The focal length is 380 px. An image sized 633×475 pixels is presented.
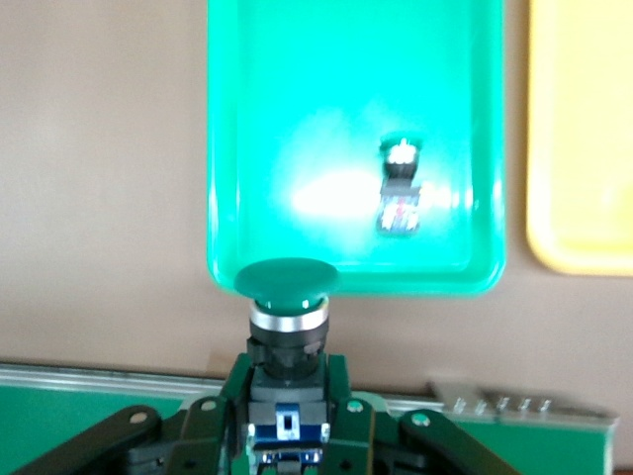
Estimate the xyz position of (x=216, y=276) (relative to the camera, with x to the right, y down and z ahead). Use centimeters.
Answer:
(-9.0, 3.3, 33.5)

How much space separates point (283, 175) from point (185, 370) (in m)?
0.21

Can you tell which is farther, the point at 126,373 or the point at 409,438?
the point at 126,373

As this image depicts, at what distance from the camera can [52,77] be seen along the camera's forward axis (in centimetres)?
38.0

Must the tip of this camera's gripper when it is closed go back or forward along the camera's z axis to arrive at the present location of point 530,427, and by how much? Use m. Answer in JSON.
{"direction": "forward", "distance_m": 0.100}

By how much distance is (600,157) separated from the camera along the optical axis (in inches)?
12.65

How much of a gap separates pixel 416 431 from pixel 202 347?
29.6 centimetres

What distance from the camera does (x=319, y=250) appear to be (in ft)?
1.14

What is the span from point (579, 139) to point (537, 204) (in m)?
0.08

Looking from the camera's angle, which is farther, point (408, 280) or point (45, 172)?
point (45, 172)

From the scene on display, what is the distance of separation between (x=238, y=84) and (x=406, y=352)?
29.0cm

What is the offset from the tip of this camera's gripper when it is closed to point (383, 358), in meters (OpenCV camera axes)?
(0.068, 0.047, 0.178)

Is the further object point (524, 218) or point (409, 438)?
point (524, 218)

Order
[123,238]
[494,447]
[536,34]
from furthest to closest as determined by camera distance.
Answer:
[123,238] → [536,34] → [494,447]

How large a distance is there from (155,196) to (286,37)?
19.4 centimetres

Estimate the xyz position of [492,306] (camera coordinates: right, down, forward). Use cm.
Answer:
(15.1, 5.8, 33.2)

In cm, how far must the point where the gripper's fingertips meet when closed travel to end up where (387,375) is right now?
20.1

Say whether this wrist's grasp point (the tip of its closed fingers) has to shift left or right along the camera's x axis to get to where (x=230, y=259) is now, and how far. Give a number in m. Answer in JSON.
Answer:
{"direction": "left", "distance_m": 0.069}

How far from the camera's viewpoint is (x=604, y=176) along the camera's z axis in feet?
1.05

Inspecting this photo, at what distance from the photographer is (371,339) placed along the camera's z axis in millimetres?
343

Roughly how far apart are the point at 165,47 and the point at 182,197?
0.15 meters

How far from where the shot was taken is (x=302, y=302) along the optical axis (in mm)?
125

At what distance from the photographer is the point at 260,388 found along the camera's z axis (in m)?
0.13

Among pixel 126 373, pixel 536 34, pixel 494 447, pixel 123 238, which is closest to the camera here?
pixel 494 447

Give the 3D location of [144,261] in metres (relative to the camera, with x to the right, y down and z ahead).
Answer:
(-0.168, 0.022, 0.368)

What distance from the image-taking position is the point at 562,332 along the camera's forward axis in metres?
0.33

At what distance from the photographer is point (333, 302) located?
1.143 ft
